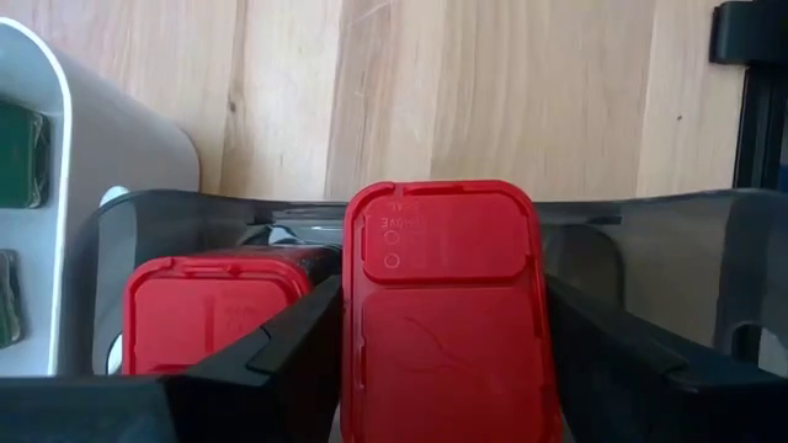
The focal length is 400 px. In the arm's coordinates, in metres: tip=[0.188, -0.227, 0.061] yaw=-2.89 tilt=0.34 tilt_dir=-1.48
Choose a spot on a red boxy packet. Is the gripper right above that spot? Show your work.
Red boxy packet: pixel (445, 332)
Spot straight below the gripper: (434, 294)
Gap right in the image ≈ -0.001 m
Gap up in the image ≈ -0.004 m
Image right, in the arm's axes = (cos(yaw), sin(yaw)) = (cos(-2.89), sin(-2.89)) = (-0.969, -0.249)
Image up, in the arm's axes = (-sin(yaw), cos(yaw)) = (0.249, -0.969)
Move = gap right × image right + gap up × image up = -0.001 × (-0.969, -0.249) + (-0.004) × (0.249, -0.969) = (0.000, 0.004) m
Goal = tip + move = (0.188, -0.227) + (0.000, 0.004) = (0.188, -0.223) m
Distance to move = √(0.000² + 0.004²) = 0.004 m
Lined up (within 0.02 m)? 0.004 < 0.02, so yes
